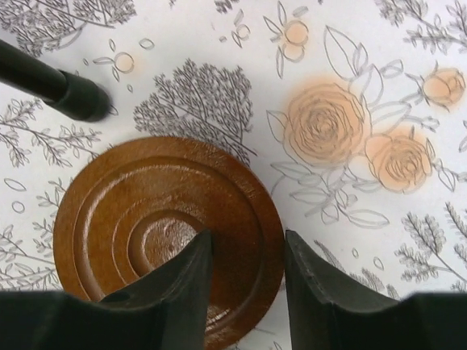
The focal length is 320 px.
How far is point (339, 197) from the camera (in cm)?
15.4
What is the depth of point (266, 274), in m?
0.150
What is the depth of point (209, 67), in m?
0.147
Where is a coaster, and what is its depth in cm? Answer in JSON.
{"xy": [138, 203], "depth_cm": 14.8}
